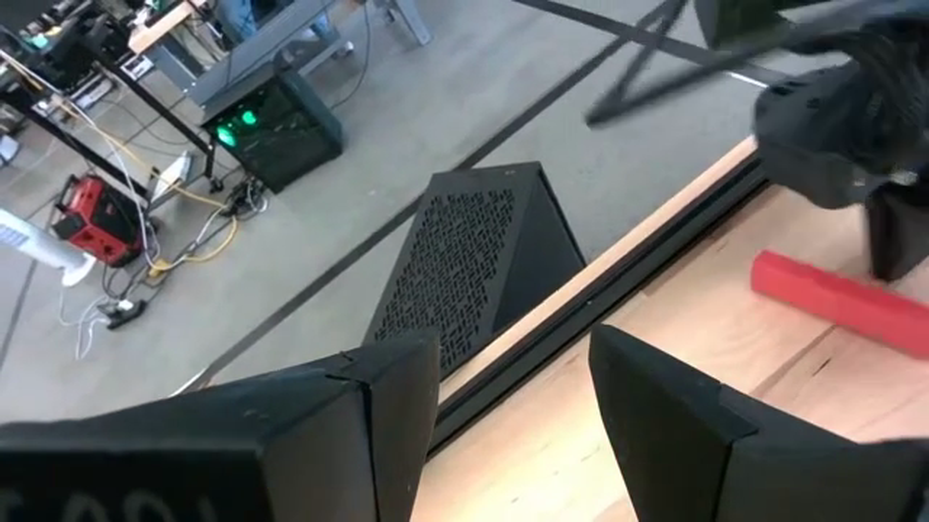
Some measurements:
Moving straight along its axis, the tool tip reaches the level of the red bar at (841, 296) after 5.8 inches.
The lateral move that lines the hand up with the red bar at (841, 296) is 7.9 inches right.
